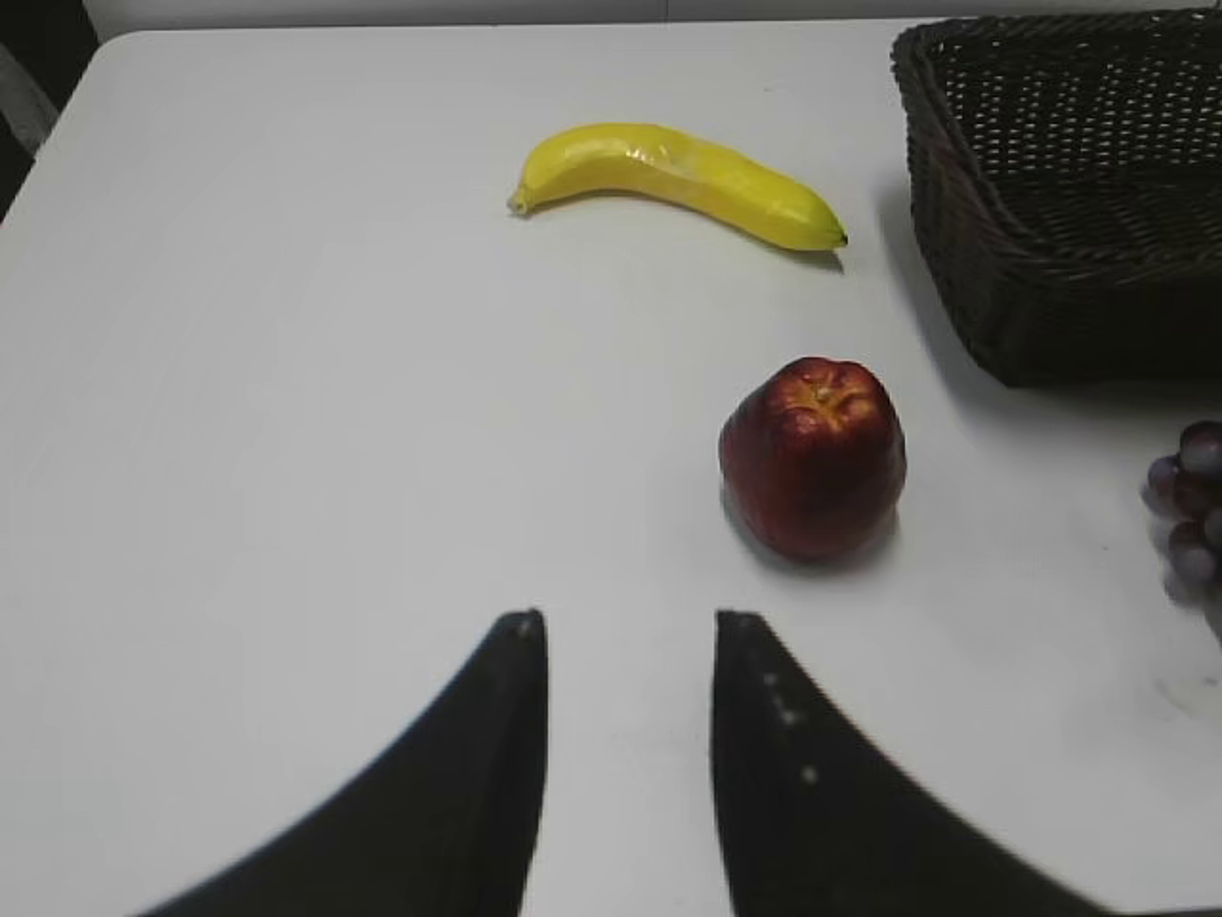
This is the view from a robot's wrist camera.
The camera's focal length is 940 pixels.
Taking depth into account, the red apple at (812,455) and the banana at (678,178) are twenty-three centimetres apart.
The distance from the camera to the banana is fifty-one centimetres.
The real-world width of the red apple is close to seven centimetres.
